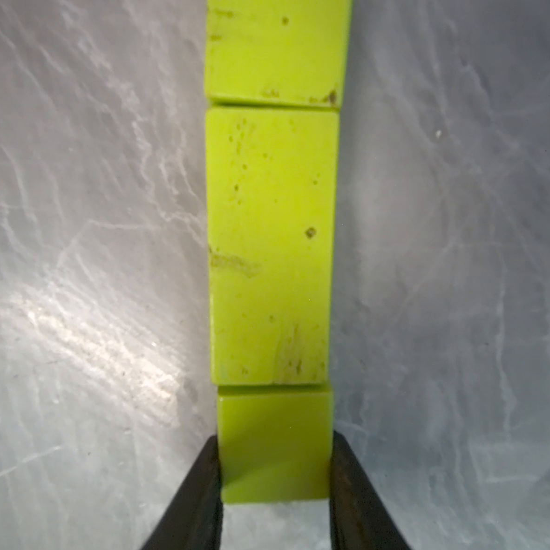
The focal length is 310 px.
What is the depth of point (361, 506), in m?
0.066
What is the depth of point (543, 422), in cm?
10.1
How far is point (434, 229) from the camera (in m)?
0.089
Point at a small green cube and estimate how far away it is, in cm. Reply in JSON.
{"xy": [274, 420], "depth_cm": 8.0}
